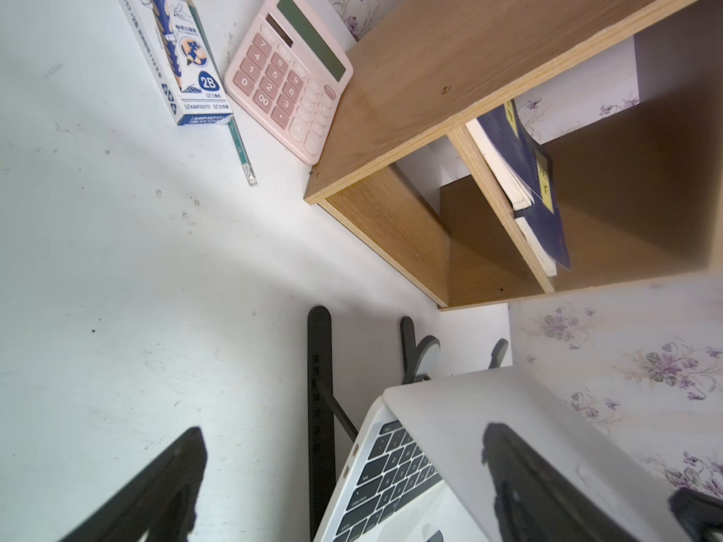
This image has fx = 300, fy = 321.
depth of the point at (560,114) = 59.8 cm
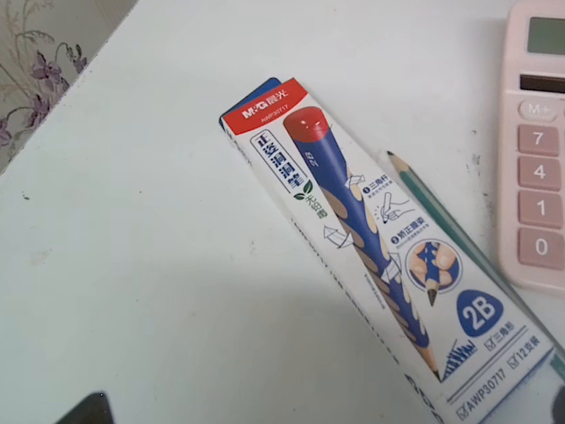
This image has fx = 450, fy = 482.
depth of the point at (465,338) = 16.9 cm
